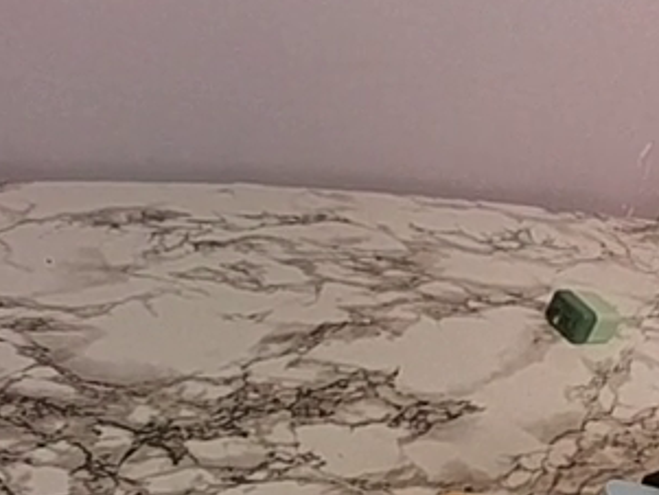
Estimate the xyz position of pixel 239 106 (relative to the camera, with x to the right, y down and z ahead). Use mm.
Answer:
(-79, -126, 648)

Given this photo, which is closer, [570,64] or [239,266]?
[239,266]

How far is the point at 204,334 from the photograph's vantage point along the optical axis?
436mm

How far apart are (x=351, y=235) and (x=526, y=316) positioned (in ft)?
0.522

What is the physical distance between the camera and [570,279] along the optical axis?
0.656 meters

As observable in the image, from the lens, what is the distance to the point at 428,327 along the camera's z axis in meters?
0.508

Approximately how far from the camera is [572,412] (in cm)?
45.1

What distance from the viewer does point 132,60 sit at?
589 mm

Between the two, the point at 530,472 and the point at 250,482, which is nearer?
the point at 250,482

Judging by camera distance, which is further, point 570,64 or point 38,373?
point 570,64

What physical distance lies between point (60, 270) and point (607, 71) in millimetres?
631

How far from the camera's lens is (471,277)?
60.1 centimetres

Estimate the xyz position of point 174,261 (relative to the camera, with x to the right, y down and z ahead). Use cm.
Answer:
(-10.8, 0.9, 50.8)

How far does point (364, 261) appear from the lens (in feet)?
1.893

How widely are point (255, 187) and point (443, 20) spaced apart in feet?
0.790

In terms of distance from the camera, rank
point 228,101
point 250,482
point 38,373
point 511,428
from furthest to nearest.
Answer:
point 228,101 → point 511,428 → point 38,373 → point 250,482

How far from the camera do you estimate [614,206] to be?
909 mm

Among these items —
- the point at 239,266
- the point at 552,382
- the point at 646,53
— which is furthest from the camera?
the point at 646,53

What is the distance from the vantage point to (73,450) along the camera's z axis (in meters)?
0.324

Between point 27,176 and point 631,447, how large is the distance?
20.11 inches

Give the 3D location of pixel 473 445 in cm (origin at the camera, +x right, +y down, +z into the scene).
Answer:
(8.1, 11.0, 39.8)

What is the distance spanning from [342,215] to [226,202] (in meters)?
0.103

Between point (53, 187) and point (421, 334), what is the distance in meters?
0.315
